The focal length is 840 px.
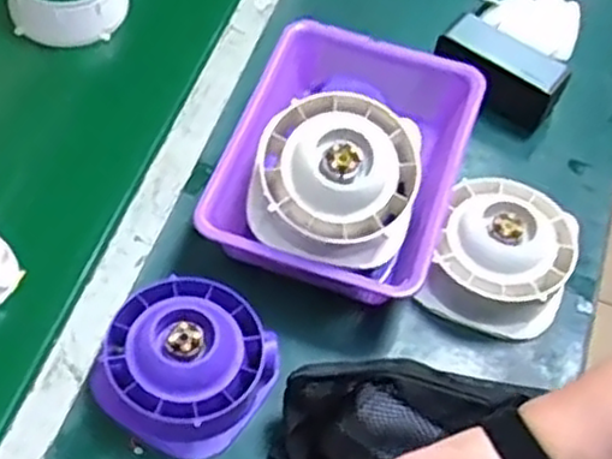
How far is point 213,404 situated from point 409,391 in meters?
0.151

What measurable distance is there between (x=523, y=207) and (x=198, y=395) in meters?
0.324

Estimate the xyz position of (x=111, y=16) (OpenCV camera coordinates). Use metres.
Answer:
(-0.208, -0.225, 0.901)

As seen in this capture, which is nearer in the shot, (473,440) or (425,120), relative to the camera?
(473,440)

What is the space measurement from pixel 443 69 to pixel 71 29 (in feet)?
1.233

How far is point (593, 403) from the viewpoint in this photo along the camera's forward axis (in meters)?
0.417

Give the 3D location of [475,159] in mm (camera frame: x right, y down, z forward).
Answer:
(166, -67, 856)

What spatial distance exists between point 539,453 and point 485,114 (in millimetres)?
524

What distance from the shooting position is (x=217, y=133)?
83.7cm

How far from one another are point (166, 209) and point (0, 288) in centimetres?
17.0

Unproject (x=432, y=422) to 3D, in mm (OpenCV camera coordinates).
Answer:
(95, 147, 634)

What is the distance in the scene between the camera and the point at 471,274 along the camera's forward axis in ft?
2.359

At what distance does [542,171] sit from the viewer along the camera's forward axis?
0.863m

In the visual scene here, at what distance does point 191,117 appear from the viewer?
0.850 metres

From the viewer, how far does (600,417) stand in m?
0.411

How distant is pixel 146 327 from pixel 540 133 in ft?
1.525

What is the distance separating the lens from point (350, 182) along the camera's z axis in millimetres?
674

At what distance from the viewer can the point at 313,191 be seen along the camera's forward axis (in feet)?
2.207

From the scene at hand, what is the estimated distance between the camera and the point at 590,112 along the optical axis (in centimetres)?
91.8
